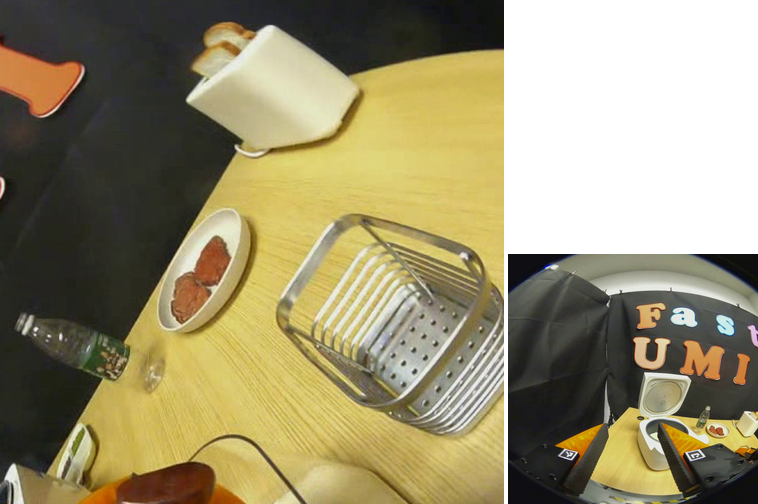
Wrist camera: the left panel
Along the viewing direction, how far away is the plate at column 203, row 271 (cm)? Approx. 53.5cm.
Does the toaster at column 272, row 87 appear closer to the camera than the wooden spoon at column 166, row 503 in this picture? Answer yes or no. No.
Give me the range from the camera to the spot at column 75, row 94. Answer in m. Approx. 0.624m.
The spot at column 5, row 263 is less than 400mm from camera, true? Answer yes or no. No.
